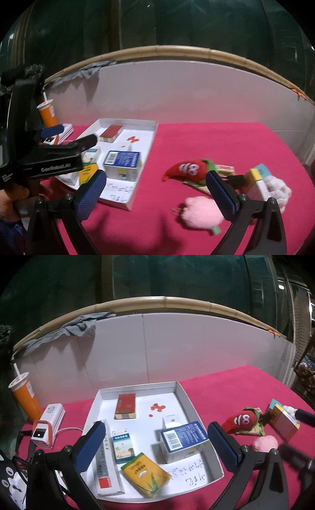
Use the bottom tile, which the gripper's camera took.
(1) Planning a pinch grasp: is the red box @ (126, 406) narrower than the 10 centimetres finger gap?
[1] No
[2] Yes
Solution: 2
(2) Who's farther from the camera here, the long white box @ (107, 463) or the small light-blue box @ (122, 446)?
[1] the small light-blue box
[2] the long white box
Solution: 1
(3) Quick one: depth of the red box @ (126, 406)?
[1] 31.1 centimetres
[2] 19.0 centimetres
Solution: 1
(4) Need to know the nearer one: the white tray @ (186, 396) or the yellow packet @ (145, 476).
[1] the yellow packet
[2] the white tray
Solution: 1
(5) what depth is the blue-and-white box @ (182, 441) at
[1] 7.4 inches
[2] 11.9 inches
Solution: 1
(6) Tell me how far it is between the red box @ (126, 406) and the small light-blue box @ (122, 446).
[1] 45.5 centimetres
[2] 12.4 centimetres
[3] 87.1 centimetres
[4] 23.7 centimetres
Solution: 2
